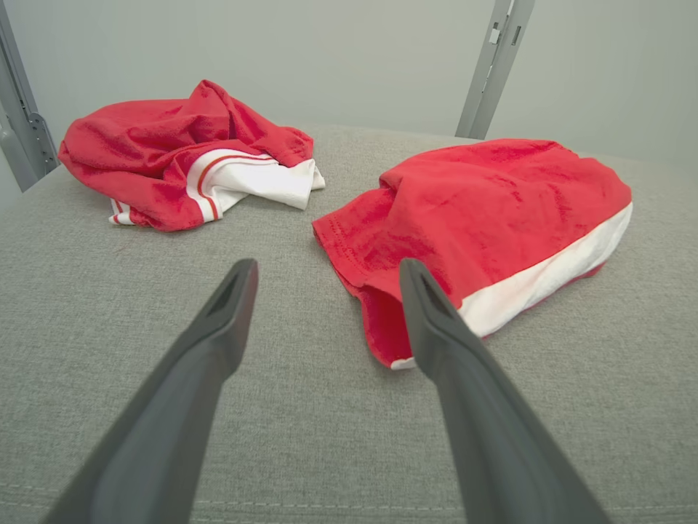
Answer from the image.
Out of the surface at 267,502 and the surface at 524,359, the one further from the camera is the surface at 524,359.
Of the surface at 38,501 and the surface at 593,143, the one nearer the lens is the surface at 38,501.
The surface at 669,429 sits 22.0 centimeters from the camera.
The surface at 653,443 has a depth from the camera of 21.4 centimeters.
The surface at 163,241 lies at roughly 25.5 centimeters from the camera.
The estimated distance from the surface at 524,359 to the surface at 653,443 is 8.1 centimeters.
